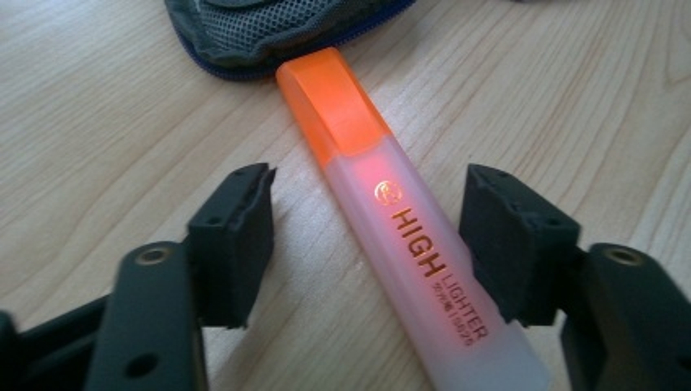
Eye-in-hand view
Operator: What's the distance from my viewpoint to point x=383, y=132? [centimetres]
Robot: About 10.7 cm.
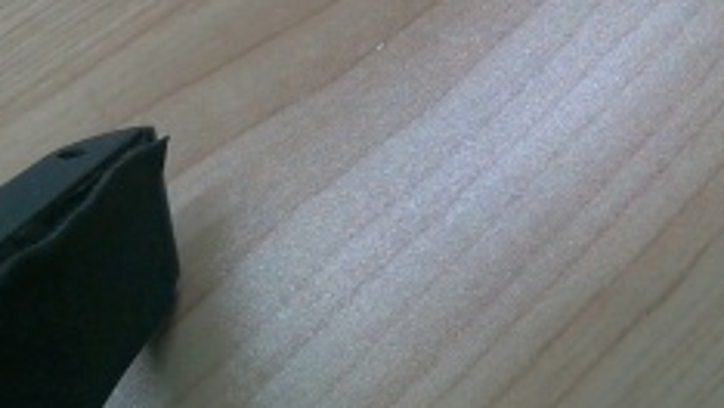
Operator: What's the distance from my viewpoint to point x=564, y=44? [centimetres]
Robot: About 10.7 cm.
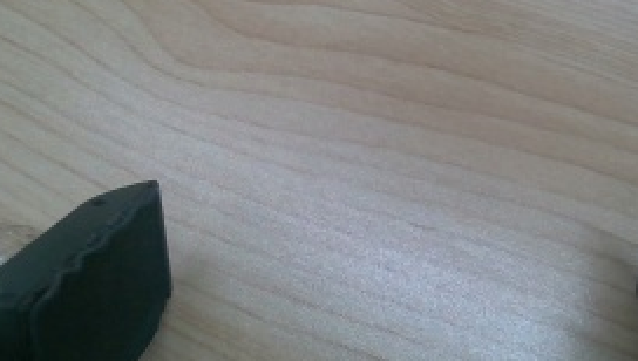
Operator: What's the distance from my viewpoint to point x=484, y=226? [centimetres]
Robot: About 10.2 cm.
